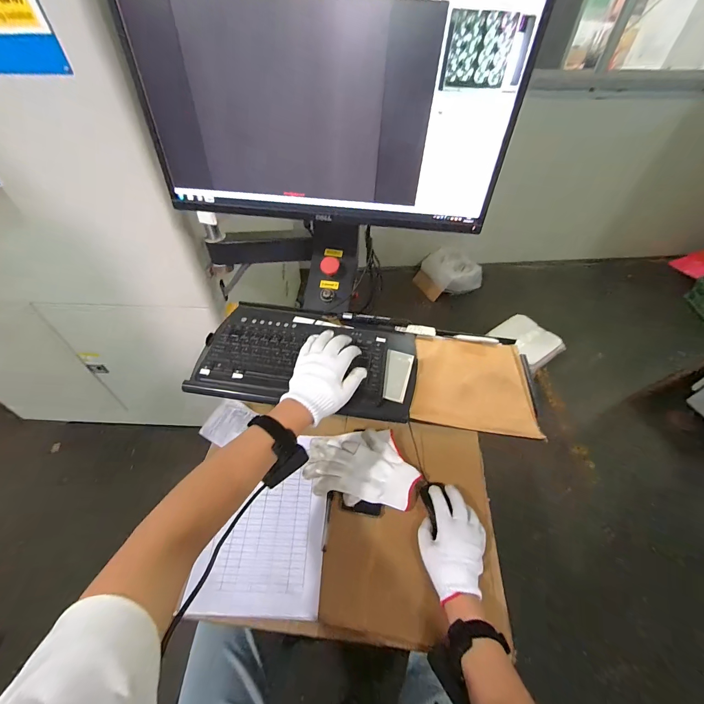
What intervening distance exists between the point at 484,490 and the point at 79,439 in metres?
1.484

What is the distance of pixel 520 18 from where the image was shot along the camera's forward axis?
0.378 m

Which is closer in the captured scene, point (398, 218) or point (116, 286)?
point (398, 218)

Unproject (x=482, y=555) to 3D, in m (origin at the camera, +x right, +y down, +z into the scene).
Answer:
(0.207, 0.324, 0.507)

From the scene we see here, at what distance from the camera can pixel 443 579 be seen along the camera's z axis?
485 mm

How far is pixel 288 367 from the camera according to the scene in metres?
0.554

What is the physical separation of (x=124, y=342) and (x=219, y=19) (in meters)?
1.061

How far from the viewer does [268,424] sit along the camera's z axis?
0.455m

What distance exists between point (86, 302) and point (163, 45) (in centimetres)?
87.7

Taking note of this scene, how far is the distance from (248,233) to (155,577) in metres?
0.685

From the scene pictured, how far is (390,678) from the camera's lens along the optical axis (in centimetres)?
51.3

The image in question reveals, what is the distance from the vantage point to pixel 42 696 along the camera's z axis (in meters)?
0.189

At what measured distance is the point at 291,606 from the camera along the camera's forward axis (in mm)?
488

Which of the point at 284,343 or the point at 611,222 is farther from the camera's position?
the point at 611,222

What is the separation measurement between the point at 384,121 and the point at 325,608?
2.407 ft

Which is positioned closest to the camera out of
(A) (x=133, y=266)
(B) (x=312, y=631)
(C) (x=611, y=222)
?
(B) (x=312, y=631)

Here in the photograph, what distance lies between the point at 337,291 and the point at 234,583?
0.560 metres

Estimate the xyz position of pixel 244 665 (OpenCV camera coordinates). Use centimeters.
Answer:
(-18.2, 52.9, 53.7)

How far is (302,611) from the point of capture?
483mm

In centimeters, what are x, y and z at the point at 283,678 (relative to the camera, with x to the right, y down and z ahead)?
(-11.4, 54.4, 53.0)

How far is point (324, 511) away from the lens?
57.9 cm

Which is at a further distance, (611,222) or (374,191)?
(611,222)

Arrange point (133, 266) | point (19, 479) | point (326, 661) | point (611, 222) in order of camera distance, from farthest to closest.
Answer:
point (611, 222) > point (19, 479) > point (133, 266) > point (326, 661)
